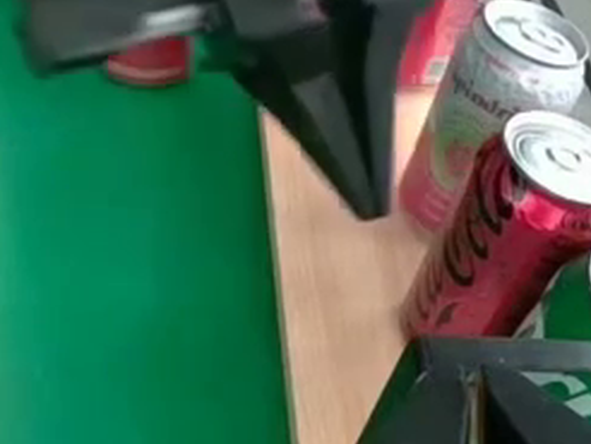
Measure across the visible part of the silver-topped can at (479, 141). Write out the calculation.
True size ≈ 12.6 cm
Edge pixels: (430, 229), (552, 13)
Size in pixels = sqrt((552 - 430)^2 + (229 - 13)^2) = 248 px
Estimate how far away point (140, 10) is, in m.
0.219
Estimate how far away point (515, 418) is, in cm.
8.6
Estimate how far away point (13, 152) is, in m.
0.437
